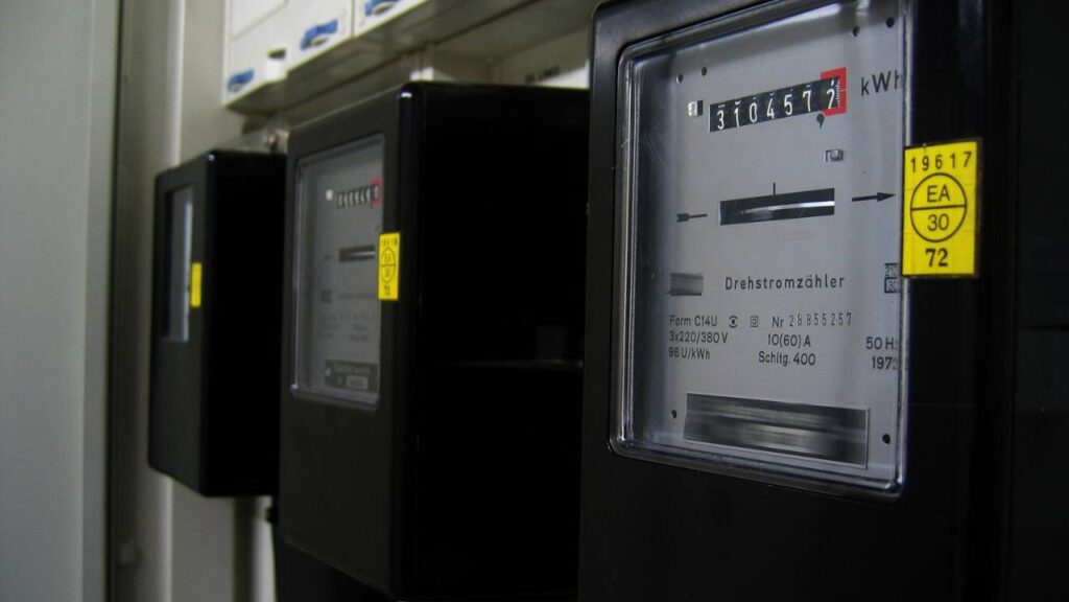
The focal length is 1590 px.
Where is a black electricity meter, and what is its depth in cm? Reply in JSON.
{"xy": [219, 324], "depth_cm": 89.7}
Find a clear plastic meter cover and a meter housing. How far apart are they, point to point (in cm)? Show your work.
Clear plastic meter cover: at (338, 273), depth ≈ 75.4 cm
Meter housing: at (442, 341), depth ≈ 67.4 cm
Offset across the image ≈ 6.2 cm
Depth offset = 75.4 − 67.4 = 8.0 cm
Straight-line distance = √(offset across the image² + depth offset²) = √(6.2² + 8.0²) = 10.1 cm
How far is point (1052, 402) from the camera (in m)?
0.493
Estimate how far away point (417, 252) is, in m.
0.670
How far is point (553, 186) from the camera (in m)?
0.697
